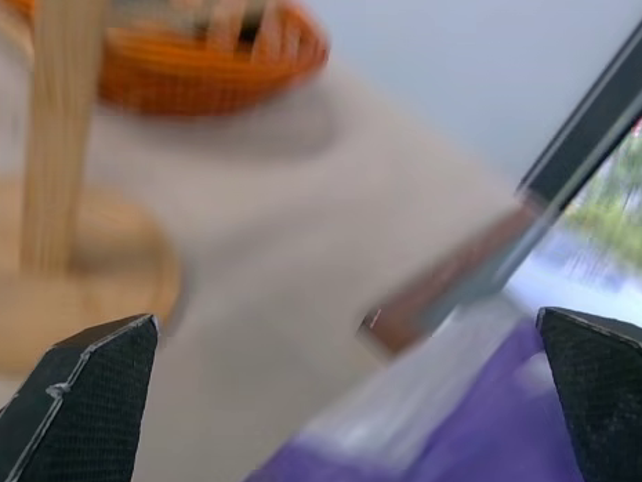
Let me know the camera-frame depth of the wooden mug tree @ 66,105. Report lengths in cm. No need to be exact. Roughly 19 centimetres from the viewpoint.
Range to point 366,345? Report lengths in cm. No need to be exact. I'd say 26 centimetres.
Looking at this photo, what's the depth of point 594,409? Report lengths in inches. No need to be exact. I'd say 3 inches.
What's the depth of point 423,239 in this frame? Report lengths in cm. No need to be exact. 37 centimetres or so.
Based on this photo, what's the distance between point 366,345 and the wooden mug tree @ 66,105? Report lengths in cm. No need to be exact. approx 17 centimetres
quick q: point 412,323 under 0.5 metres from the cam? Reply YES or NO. YES
